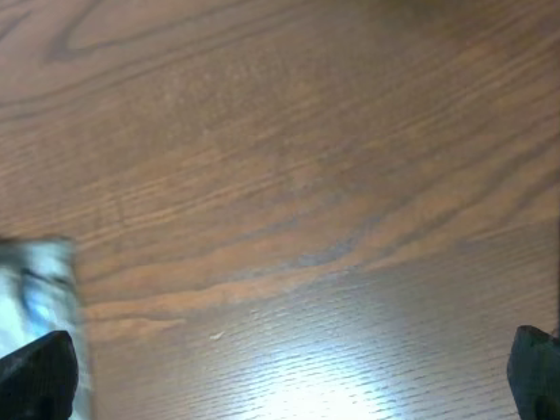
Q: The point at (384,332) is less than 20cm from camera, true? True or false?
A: False
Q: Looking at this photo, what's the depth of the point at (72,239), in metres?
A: 0.364m
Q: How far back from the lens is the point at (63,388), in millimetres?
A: 93mm
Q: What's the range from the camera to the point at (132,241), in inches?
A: 13.8in
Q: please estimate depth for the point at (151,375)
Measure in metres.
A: 0.348m
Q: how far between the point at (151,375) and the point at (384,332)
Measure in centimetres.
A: 18.4cm
